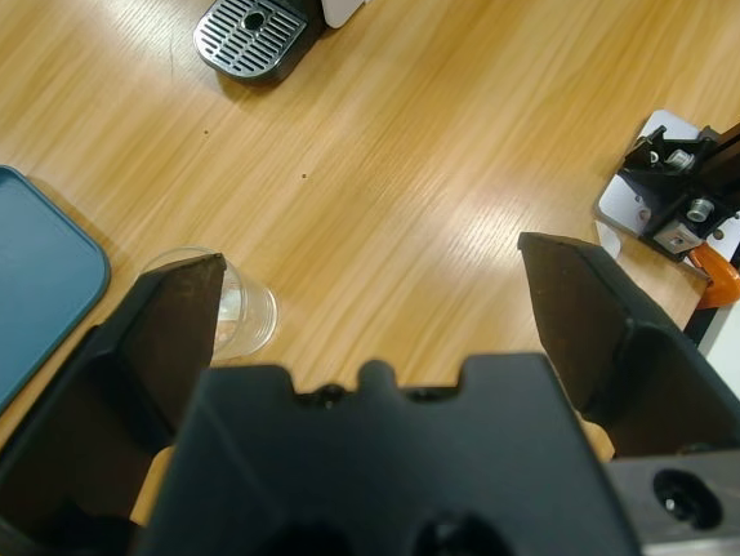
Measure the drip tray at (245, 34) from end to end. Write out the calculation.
Physical size ≈ 7.5 cm
Edges: (224, 72), (267, 0)
Size in the image = √((267 − 224)² + (72 − 0)²) = 84 px
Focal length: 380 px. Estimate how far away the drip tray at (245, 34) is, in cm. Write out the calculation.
Distance = focal length × physical size ÷ size in the image = 380 × 7.5 ÷ 84 = 33.9 cm
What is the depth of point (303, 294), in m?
0.31
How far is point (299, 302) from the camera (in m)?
0.31
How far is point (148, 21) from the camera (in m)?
0.36
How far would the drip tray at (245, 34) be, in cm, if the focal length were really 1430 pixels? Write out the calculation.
Distance = focal length × physical size ÷ size in the image = 1430 × 7.5 ÷ 84 = 127.7 cm
